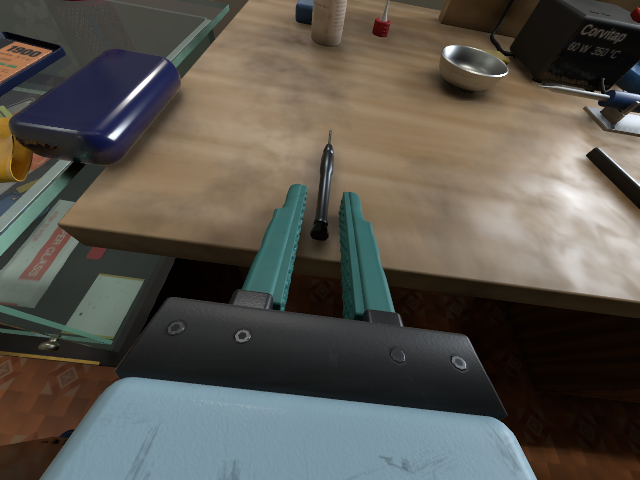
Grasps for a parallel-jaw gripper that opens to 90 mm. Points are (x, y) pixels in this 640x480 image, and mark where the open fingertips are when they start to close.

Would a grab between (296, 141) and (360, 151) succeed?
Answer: No

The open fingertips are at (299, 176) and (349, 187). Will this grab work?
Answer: Yes

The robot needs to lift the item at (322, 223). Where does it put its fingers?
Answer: [[304, 180], [345, 186]]

